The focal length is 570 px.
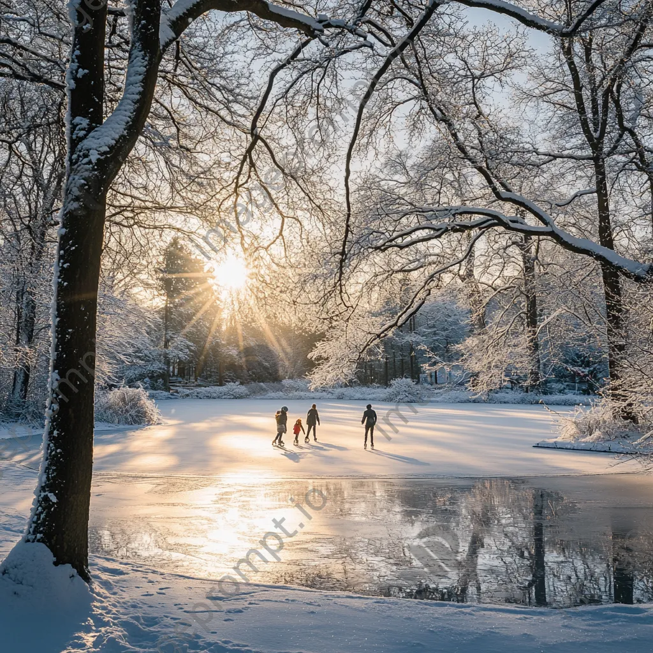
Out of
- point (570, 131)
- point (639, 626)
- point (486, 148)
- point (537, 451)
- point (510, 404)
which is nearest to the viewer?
point (639, 626)

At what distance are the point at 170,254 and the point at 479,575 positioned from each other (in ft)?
30.3

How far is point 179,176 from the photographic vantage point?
9430mm

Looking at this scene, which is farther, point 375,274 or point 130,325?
point 130,325

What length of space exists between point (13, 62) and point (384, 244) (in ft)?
25.7

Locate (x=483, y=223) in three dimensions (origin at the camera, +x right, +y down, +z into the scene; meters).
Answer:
(3.45, -2.26, 12.39)

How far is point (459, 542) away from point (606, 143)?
11482 millimetres

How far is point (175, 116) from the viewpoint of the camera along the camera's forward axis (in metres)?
9.15

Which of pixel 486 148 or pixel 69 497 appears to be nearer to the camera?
pixel 69 497

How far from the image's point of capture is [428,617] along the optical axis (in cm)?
499

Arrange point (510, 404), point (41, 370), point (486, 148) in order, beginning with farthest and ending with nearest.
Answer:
point (510, 404) > point (41, 370) > point (486, 148)

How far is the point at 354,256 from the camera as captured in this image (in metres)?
12.7

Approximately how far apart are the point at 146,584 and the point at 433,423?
869 inches

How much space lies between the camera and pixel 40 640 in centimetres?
418

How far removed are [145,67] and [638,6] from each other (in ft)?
25.6

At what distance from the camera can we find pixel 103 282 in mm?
11977

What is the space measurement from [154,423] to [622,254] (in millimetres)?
20168

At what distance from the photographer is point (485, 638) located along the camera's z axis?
4.59 m

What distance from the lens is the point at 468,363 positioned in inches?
622

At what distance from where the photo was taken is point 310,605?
5.23m

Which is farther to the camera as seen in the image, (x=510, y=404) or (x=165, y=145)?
(x=510, y=404)

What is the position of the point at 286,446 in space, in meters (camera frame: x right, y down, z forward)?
(-1.35, 3.98, 18.80)

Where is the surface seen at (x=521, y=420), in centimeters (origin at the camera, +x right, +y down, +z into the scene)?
(921, 445, 2673)
